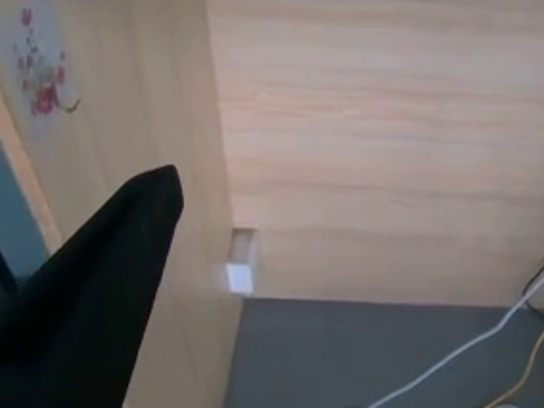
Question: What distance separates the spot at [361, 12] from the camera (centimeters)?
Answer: The spot at [361, 12] sits about 86 cm away.

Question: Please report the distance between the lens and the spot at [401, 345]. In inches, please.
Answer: That's 48 in.

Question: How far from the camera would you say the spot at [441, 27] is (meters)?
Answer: About 0.86 m.

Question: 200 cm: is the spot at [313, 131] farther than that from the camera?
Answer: no

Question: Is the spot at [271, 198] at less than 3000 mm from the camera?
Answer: yes

